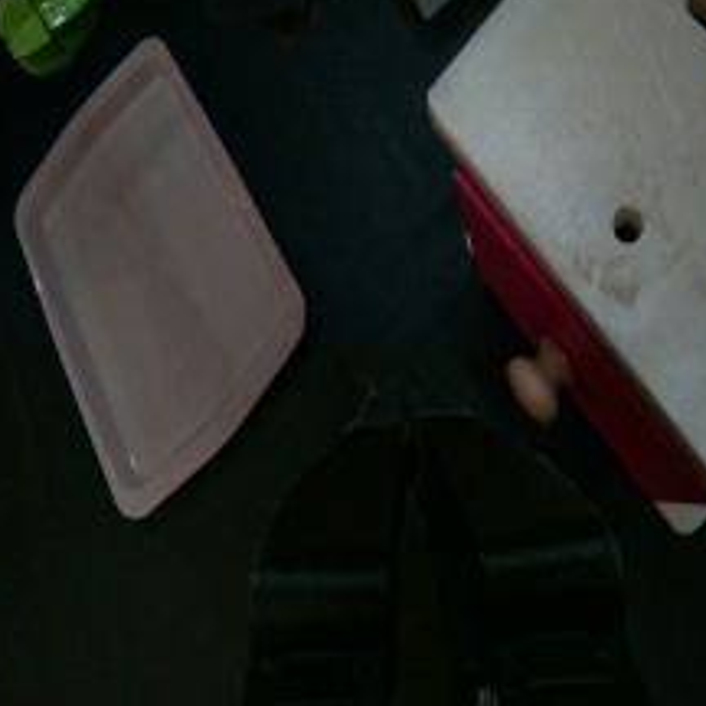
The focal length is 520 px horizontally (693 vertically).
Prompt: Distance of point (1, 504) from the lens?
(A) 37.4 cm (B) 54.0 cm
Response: A

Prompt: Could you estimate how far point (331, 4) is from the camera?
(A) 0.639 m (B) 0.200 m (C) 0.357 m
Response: C

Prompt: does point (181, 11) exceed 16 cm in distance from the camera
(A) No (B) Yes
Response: B

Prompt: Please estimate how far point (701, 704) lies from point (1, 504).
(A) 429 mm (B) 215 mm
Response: A

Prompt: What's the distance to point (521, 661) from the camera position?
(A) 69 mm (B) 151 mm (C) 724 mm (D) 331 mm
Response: A

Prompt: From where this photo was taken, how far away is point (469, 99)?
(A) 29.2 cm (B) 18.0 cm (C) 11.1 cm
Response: B

